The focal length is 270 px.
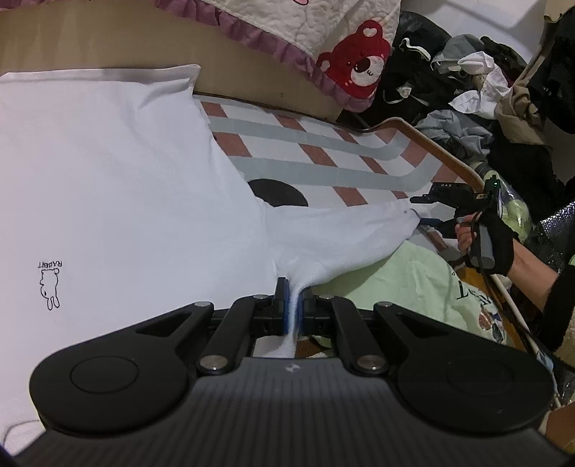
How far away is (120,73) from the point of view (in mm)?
378

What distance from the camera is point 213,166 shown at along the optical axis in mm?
365

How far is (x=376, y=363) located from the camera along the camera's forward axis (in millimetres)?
59

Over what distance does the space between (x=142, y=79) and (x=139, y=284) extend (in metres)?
0.43

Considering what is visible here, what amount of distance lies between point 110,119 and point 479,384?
19.29 inches

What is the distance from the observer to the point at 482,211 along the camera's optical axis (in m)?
0.39

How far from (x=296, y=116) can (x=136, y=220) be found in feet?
1.82

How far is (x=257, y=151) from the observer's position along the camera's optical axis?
0.46 metres

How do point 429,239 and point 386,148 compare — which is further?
point 386,148

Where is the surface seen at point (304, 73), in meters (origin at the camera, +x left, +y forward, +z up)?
(-0.031, 0.538, 0.346)

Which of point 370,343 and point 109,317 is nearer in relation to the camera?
point 370,343

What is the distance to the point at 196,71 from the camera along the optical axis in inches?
18.22

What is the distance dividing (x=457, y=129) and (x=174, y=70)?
72.3 cm

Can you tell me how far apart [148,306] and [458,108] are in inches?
32.00

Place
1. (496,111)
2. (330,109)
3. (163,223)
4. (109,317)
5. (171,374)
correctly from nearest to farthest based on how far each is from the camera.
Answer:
(171,374) < (109,317) < (163,223) < (496,111) < (330,109)

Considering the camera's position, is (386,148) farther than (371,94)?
Yes

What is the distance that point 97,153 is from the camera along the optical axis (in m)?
0.28

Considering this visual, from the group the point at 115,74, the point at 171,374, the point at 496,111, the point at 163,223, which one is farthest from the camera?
the point at 496,111

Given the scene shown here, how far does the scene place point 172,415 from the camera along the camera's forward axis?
1.62 inches

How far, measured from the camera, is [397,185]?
26.86 inches

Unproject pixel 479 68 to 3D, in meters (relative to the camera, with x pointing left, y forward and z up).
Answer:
(-0.548, 0.532, 0.459)

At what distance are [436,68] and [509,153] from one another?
1.139 ft

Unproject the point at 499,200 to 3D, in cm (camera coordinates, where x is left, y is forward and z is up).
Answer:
(-38.1, 38.0, 4.8)
